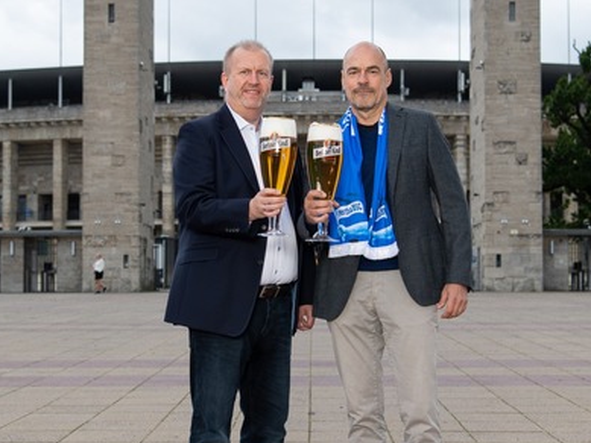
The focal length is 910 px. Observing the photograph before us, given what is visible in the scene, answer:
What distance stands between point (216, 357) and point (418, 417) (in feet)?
2.90

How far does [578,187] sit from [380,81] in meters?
40.2

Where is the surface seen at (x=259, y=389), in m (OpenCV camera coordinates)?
(-0.16, 0.73, 3.92)

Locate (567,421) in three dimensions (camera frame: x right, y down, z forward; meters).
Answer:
(2.12, 1.56, 7.06)

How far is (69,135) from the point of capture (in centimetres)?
5659

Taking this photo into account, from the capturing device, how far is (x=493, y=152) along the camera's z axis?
36.5 metres

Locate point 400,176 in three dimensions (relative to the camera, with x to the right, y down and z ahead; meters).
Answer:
(0.46, -0.19, 3.96)

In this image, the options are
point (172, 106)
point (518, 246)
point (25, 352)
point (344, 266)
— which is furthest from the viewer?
point (172, 106)

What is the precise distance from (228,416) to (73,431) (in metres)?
3.31

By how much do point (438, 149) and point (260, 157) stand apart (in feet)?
2.91

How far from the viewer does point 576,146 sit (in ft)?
138

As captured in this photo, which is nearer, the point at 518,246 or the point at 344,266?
the point at 344,266

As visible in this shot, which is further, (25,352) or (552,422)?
(25,352)

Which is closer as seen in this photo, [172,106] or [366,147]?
[366,147]

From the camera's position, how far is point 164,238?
40.9m

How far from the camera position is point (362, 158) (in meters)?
4.00

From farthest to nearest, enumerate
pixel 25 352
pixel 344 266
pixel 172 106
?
pixel 172 106
pixel 25 352
pixel 344 266

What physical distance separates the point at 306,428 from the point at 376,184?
3.43 metres

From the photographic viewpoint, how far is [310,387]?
29.7 ft

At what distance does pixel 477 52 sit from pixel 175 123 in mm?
23265

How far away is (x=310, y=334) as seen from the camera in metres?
15.1

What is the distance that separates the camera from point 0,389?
8890 millimetres

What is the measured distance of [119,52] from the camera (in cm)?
3748
